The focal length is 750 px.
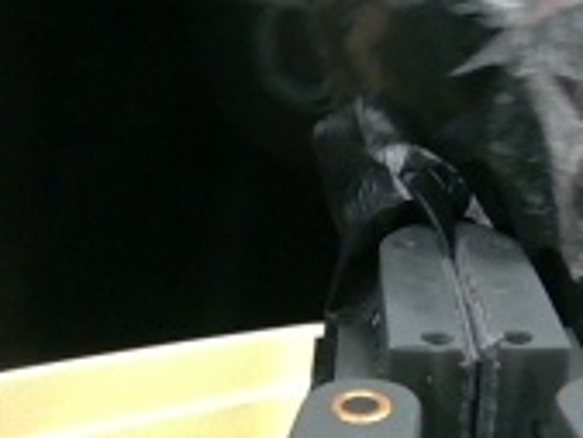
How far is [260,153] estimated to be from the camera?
1652mm

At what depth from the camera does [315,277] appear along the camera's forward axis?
6.020 ft

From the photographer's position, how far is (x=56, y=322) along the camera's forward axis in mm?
1521

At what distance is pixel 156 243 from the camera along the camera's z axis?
1.582 meters

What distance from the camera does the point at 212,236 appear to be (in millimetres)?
1647

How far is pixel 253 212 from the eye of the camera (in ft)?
5.533

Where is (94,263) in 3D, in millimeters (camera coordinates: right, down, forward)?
(-377, 90, 1522)

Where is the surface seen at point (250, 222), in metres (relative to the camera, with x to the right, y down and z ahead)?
(-0.085, 0.009, 1.691)

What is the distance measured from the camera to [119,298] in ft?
5.165

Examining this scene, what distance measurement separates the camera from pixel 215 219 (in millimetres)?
1639

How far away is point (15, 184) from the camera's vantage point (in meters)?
1.382
